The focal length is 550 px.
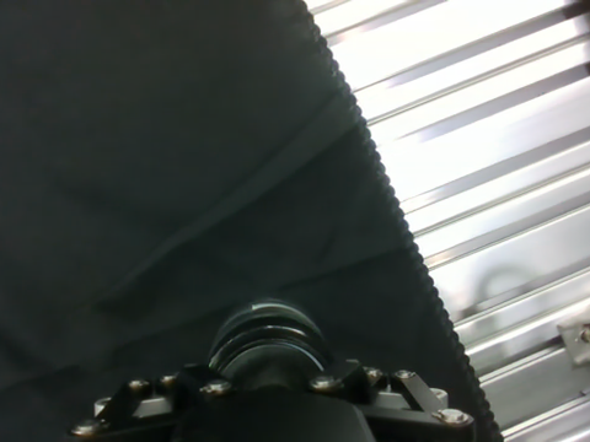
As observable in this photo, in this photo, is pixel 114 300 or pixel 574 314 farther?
pixel 574 314

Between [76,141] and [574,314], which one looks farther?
[574,314]

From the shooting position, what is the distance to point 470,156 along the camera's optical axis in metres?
0.366

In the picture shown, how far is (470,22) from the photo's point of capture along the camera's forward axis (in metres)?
0.365

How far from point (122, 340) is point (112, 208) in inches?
3.29

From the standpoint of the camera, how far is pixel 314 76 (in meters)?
0.355

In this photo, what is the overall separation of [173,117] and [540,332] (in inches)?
10.83

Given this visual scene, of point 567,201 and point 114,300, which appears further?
point 567,201

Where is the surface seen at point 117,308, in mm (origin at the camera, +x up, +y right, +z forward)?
(-55, -111, 347)

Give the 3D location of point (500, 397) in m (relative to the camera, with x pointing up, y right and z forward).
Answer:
(-0.115, 0.134, 0.367)

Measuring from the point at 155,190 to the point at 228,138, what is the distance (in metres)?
0.057

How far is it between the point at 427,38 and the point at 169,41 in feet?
0.544

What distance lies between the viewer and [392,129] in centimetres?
36.1

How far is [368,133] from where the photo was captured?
0.358 metres

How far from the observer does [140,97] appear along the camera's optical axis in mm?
347

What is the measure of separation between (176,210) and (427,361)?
188mm

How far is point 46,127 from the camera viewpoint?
1.123ft

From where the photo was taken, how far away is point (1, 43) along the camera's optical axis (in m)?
0.339

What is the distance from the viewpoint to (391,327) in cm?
36.0

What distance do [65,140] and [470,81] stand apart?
261 millimetres

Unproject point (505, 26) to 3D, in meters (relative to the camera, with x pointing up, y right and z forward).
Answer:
(0.127, 0.138, 0.367)
